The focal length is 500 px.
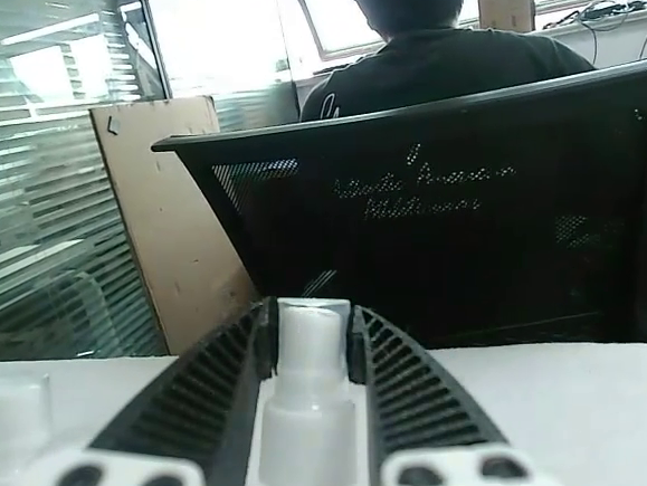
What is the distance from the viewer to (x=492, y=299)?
549 mm

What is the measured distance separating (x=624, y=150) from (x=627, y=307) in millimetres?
188

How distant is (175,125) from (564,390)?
111.3 cm

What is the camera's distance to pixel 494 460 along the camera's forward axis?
76mm

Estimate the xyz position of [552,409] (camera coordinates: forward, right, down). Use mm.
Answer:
(325, 147, 107)

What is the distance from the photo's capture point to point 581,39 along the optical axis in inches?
74.67

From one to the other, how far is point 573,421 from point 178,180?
1.101 metres

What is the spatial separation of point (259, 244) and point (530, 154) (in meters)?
0.299

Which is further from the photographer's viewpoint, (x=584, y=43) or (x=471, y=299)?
(x=584, y=43)

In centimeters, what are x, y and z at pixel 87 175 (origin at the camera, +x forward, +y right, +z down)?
(107.3, -49.8, -14.2)

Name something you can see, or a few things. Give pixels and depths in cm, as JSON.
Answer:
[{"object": "black chair", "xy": [434, 222], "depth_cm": 49.8}]

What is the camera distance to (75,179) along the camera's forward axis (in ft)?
3.429

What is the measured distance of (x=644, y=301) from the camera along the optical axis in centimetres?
50.4

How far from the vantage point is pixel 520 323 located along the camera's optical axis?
0.564m

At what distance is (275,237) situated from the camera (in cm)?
55.8

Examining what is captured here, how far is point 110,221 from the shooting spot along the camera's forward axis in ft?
3.699

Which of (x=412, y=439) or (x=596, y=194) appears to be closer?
(x=412, y=439)

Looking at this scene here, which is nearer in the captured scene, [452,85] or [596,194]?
[596,194]
